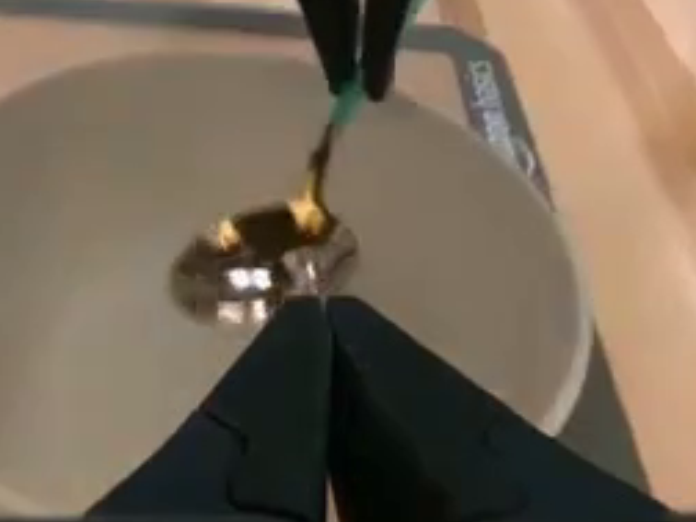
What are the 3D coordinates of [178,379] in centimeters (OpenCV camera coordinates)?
(-4.7, 3.2, 24.2)

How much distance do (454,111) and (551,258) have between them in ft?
0.610

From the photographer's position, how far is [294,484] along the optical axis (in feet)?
0.210

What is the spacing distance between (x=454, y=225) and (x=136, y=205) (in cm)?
8.8

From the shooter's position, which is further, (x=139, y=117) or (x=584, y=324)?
(x=139, y=117)

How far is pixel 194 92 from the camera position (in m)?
0.239

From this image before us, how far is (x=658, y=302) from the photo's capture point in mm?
306

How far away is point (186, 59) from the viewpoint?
0.236 m

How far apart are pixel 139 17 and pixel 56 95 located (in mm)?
195

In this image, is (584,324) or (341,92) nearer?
(584,324)

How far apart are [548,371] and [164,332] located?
0.112 m

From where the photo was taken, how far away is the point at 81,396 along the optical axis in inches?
9.09

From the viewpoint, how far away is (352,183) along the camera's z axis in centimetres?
24.2

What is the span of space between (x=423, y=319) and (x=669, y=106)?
0.738 feet

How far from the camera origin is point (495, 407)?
3.09 inches

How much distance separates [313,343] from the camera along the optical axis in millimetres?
91

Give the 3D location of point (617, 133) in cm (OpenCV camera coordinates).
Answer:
(10.9, -5.3, 37.9)

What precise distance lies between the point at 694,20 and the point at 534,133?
0.523 feet

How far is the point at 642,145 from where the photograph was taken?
0.376 metres

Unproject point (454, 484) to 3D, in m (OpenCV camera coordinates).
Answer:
(0.007, 0.016, 0.065)
